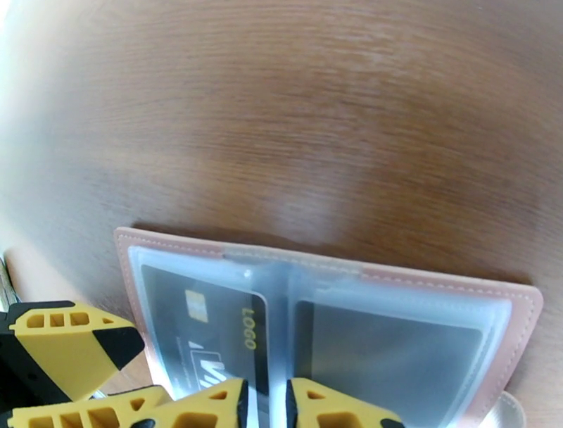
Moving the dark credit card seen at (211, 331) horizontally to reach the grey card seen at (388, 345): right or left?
right
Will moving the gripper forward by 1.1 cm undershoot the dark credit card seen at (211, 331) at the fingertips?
Yes.
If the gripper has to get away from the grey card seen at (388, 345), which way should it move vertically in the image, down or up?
down
